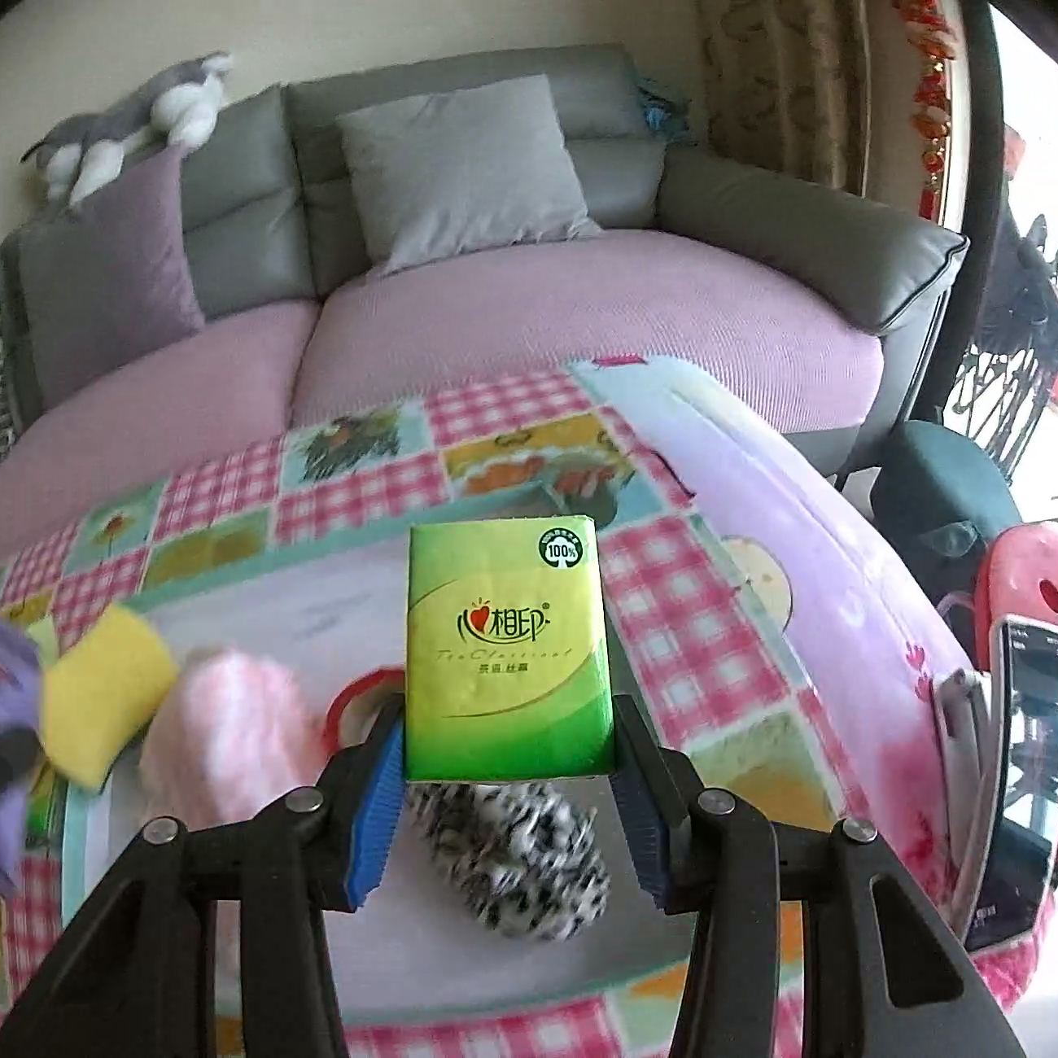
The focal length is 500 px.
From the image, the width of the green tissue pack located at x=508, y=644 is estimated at 4.6 centimetres.
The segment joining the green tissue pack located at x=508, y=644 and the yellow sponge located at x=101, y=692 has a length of 23.4 centimetres.
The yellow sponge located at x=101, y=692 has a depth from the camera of 19.7 centimetres.
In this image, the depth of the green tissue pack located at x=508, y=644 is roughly 11.2 centimetres.
